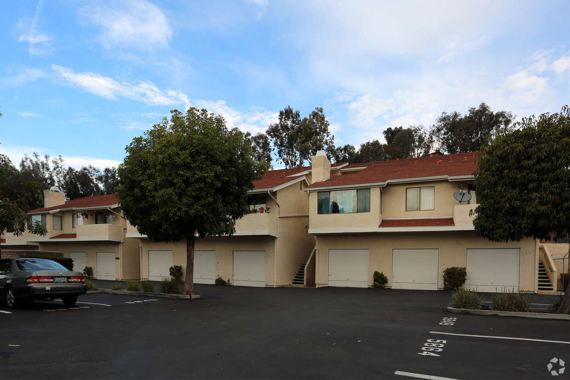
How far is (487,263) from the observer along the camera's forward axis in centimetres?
2003

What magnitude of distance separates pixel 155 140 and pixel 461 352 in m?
13.6

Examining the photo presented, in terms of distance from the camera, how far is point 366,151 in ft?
157

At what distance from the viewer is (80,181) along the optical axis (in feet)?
188

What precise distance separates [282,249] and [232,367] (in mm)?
17827

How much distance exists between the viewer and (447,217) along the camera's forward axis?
20.8m

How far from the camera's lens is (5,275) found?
40.9ft

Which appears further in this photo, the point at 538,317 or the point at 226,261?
the point at 226,261

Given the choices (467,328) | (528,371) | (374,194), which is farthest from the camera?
(374,194)

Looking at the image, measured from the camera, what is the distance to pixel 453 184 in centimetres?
2077

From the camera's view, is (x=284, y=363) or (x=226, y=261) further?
(x=226, y=261)

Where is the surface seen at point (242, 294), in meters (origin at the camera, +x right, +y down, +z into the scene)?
(-1.94, 4.82, 18.67)

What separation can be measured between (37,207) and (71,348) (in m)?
51.4

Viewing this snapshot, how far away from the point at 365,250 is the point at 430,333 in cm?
1373

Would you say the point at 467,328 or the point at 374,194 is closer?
the point at 467,328

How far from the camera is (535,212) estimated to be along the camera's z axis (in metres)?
10.9

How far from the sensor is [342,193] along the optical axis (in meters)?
22.3

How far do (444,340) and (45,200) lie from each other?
38579 mm

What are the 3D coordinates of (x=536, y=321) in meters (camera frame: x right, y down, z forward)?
(6.53, 3.41, 10.50)

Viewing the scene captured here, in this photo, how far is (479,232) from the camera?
12688 mm

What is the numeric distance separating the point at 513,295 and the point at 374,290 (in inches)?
374

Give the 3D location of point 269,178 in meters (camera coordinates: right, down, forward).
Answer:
(-1.08, -0.84, 28.44)

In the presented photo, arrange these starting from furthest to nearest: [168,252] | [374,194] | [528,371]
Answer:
[168,252]
[374,194]
[528,371]
